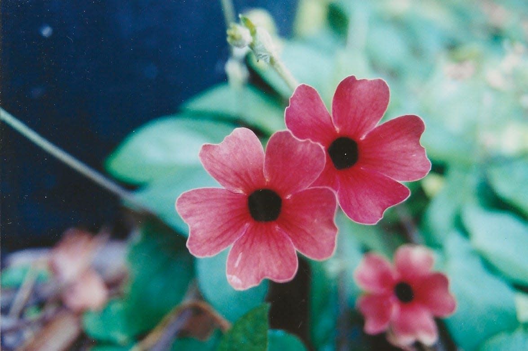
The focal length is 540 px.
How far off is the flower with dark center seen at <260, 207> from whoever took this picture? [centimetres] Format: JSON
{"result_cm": 13.0}
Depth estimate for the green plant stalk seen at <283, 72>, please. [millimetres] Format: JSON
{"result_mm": 134}
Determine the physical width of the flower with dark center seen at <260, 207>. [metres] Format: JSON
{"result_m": 0.037}
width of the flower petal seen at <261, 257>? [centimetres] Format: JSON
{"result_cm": 1.6}
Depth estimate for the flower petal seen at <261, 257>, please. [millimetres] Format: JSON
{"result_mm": 123}
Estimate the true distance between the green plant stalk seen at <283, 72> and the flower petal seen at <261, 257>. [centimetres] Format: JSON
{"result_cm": 4.6}
